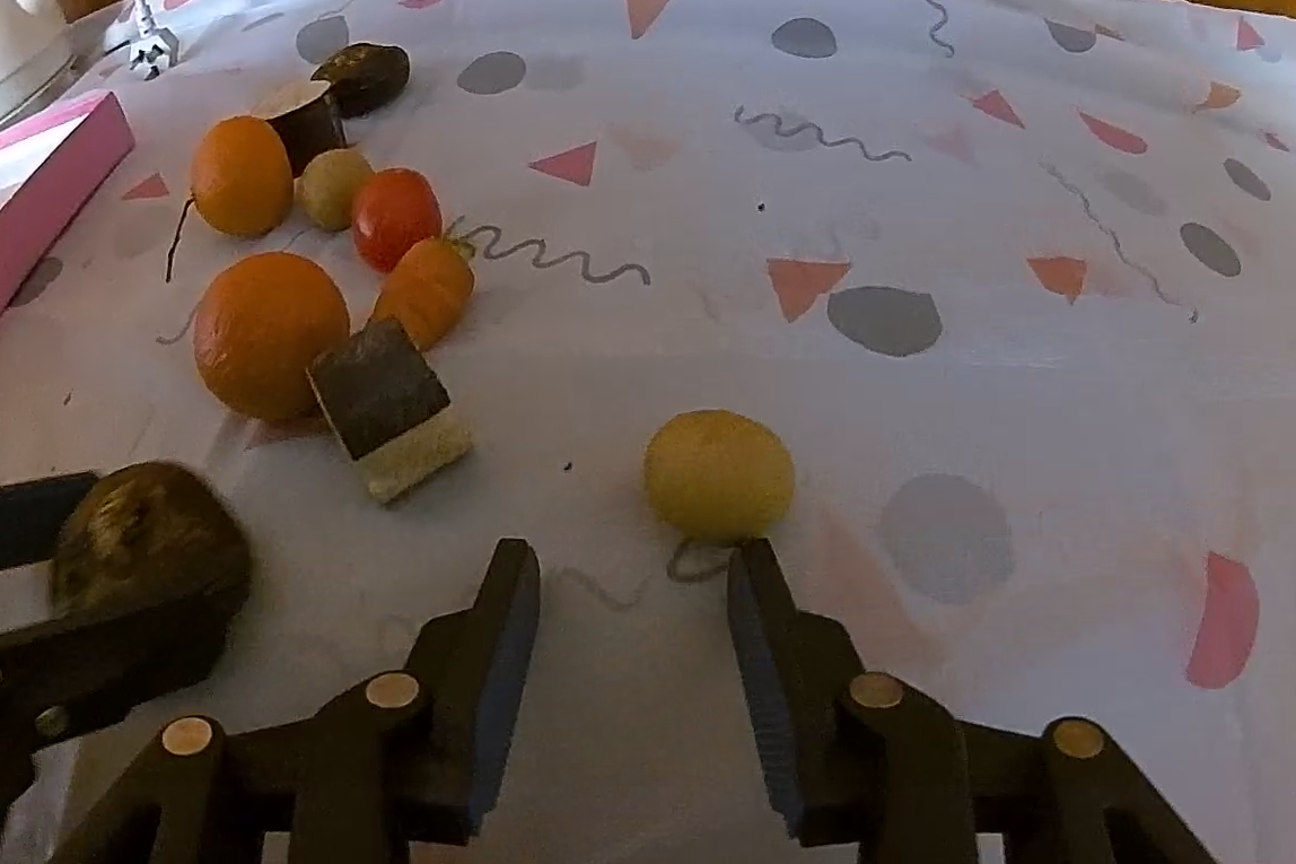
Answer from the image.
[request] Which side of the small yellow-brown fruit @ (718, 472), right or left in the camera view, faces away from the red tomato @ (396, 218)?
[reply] Right.
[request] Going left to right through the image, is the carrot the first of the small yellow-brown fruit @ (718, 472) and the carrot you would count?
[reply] Yes.
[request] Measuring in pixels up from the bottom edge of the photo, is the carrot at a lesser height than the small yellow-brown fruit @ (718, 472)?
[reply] No.
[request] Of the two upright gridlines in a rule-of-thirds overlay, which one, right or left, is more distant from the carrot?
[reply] Right.
